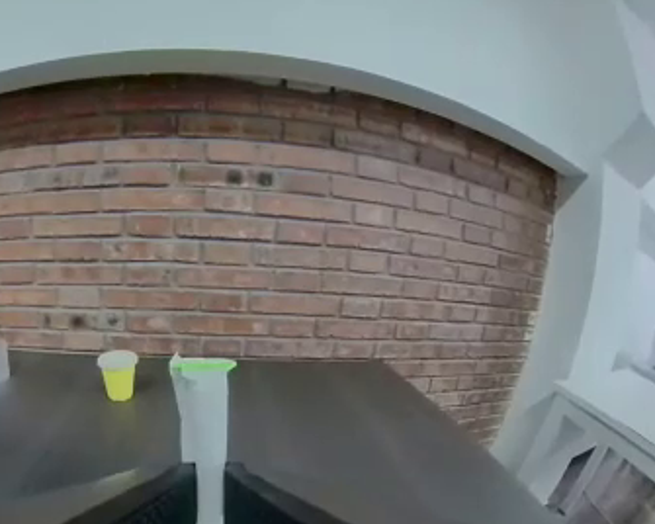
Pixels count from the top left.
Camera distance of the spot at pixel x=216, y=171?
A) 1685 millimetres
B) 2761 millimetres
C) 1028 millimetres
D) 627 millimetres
D

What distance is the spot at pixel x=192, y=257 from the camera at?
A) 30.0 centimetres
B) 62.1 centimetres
B

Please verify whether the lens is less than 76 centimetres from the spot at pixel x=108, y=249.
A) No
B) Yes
B

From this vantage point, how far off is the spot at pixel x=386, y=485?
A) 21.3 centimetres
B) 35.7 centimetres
B

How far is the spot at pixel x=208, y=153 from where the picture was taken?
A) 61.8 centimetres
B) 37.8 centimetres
A

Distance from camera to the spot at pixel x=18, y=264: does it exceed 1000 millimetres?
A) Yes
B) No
B

